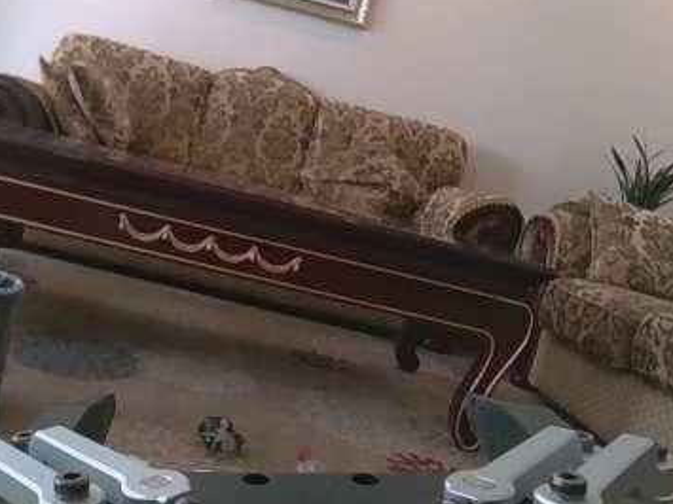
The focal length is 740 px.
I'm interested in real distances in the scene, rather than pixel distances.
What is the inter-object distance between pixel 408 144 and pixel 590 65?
44.26 inches

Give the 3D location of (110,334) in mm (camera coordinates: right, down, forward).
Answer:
(-648, 237, 2082)

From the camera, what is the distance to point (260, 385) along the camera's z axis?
200.2 centimetres

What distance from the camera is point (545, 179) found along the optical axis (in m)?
3.958

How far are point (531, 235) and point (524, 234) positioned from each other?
6.7cm

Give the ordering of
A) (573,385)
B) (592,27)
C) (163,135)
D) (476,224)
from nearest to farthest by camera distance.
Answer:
1. (573,385)
2. (476,224)
3. (163,135)
4. (592,27)

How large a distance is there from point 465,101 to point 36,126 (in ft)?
7.006

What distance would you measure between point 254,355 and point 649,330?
1.106 metres

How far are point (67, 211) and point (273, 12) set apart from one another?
229.1cm

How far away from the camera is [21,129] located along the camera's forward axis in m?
2.036

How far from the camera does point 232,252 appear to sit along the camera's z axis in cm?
178.8

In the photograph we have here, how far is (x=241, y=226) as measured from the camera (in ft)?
5.834

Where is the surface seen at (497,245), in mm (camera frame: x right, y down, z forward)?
(623, -27, 2996)

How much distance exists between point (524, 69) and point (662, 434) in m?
2.368

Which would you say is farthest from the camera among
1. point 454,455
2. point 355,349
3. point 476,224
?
point 476,224

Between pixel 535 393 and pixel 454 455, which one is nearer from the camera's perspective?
pixel 454 455

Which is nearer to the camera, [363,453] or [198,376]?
[363,453]

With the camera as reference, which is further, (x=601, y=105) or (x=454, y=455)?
(x=601, y=105)

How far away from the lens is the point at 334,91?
378.5 cm

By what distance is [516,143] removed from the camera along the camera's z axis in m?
3.922

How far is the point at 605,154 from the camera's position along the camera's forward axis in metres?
3.983

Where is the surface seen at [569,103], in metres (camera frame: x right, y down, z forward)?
(1.185, -0.766, 3.932)

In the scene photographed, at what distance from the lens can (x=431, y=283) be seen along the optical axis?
186.1 centimetres
